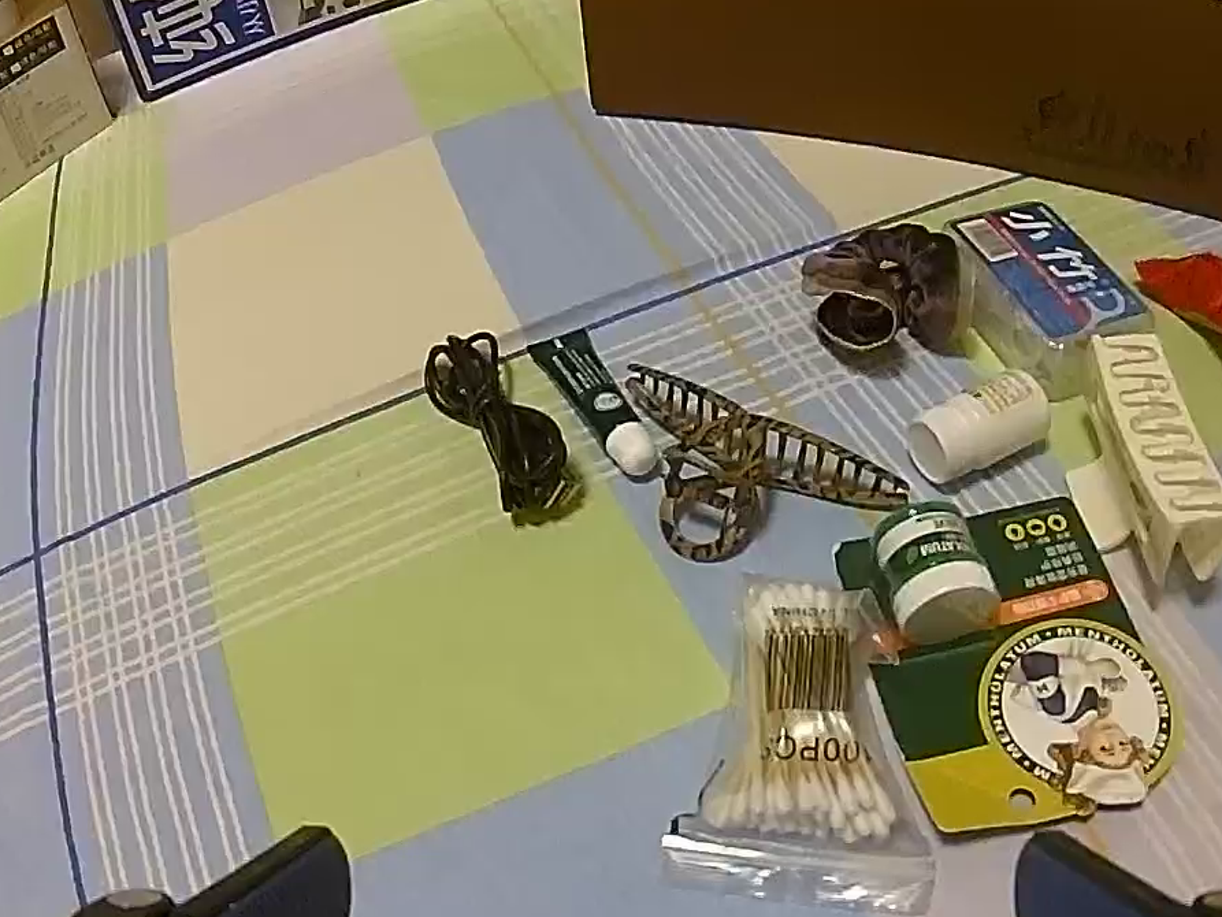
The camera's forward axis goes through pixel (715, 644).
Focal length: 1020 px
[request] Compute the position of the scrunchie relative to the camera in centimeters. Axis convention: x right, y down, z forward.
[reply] (6.9, -10.9, 35.5)
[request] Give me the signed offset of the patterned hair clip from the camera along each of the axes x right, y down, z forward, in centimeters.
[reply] (2.0, -4.1, 33.5)
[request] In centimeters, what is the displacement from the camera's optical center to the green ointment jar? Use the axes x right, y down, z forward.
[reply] (7.4, -0.7, 30.0)
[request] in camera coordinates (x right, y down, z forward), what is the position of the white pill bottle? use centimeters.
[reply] (10.1, -5.9, 33.8)
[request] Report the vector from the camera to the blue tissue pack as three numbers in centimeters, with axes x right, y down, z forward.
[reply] (14.7, -12.1, 36.9)
